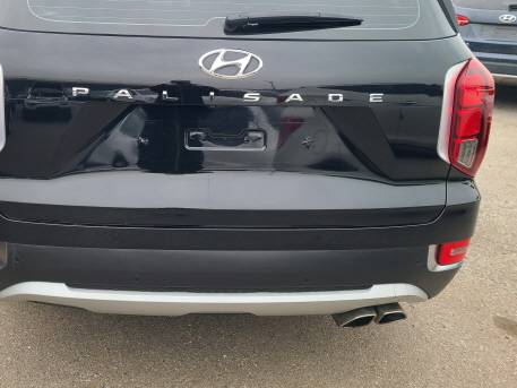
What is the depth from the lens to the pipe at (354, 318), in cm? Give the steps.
Opposite edges: (334, 322), (377, 314)
Actual size across the view ≈ 14.7 cm
Size in pixels = sqrt((377 - 334)^2 + (322 - 314)^2) = 44 px
Focal length ≈ 530 px
Distance = focal length * actual size / size in pixels = 530 * 14.7 / 44 = 177.1 cm
